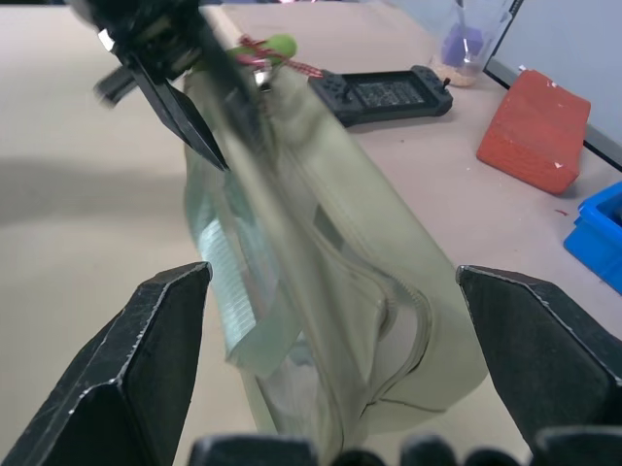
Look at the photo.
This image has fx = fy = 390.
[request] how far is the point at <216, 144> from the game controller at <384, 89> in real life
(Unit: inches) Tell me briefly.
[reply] roughly 15.4 in
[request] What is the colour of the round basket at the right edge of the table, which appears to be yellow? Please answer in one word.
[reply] Blue
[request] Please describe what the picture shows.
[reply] A robot's wrist camera views a pale fabric pouch on a light-coloured table, with a second dark gripper above it and a dark handheld device, a red item, a blue container and a clear cup in the background.
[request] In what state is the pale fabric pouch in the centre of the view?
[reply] Open
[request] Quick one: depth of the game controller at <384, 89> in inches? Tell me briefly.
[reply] Roughly 20.9 in.
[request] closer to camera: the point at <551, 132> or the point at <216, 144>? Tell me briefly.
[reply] The point at <216, 144>, it seems.
